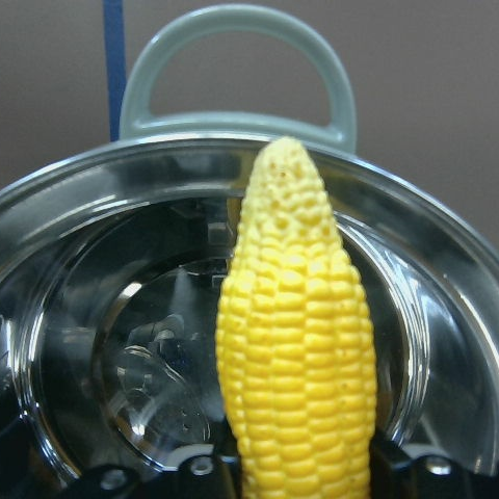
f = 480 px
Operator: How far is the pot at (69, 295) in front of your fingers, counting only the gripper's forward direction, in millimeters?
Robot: Roughly 74 millimeters.
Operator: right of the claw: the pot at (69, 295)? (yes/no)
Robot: No
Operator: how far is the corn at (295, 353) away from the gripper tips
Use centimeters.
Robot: Roughly 5.8 centimeters.
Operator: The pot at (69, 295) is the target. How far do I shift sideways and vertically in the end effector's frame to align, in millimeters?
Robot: Left: 101 millimeters, up: 28 millimeters.
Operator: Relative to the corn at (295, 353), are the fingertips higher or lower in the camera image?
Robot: Lower.
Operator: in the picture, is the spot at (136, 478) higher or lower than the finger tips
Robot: Lower.
